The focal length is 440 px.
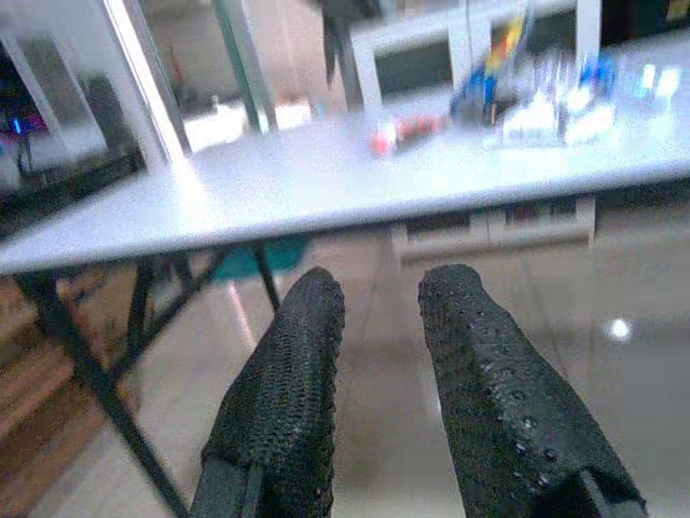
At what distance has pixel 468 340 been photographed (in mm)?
69

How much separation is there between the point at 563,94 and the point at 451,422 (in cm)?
51.4

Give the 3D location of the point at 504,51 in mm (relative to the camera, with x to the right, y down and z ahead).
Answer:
(191, -266, 535)

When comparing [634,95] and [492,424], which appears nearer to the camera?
[492,424]

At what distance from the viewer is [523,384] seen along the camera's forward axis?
0.198ft

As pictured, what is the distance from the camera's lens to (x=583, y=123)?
1.456 feet

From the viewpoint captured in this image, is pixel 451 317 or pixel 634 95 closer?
pixel 451 317

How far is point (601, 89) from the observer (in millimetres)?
483

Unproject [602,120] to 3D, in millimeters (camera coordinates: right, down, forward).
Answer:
(261, -150, 445)

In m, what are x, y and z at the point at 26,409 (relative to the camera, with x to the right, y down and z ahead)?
(-0.708, 0.315, 0.941)

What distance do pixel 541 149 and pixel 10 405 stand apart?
113.4 cm

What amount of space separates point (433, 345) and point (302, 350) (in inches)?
1.17

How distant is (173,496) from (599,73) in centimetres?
90.8

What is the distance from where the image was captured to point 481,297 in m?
0.08

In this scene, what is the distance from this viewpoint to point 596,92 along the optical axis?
0.48 metres

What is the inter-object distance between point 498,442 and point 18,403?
1195 mm

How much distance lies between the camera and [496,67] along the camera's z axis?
0.53 metres

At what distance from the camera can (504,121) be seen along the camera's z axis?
504mm

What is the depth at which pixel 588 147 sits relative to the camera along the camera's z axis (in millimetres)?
406

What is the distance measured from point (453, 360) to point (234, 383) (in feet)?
0.12
